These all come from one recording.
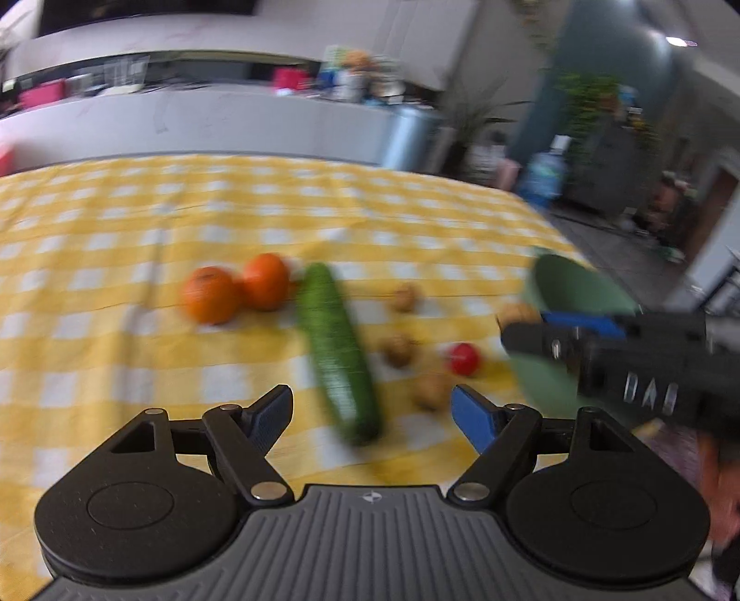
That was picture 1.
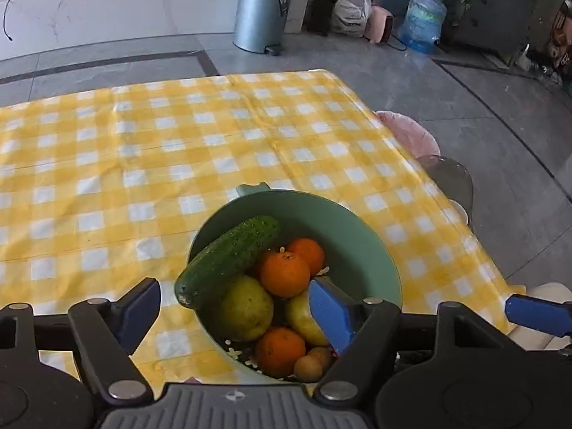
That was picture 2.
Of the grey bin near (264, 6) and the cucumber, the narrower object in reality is the cucumber.
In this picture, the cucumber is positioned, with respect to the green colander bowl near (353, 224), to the left.
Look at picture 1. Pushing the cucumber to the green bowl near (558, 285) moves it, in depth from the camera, farther
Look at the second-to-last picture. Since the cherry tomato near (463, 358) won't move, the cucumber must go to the right in the image to meet it.
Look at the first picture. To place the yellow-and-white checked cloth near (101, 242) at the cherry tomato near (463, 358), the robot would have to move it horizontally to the right in the image.
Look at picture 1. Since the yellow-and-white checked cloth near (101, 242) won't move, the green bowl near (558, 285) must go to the left in the image to meet it.
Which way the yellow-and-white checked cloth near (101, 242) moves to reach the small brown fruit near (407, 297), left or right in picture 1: right.
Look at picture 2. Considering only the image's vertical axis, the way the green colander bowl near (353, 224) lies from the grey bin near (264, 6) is down.
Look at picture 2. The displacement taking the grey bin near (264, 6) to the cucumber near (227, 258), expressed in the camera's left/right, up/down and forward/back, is 13.8 cm left, 91.1 cm down and 117.5 cm back.
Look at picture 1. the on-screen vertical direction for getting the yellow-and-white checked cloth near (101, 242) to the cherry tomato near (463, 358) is down
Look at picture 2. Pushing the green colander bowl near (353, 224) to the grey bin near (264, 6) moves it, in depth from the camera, farther
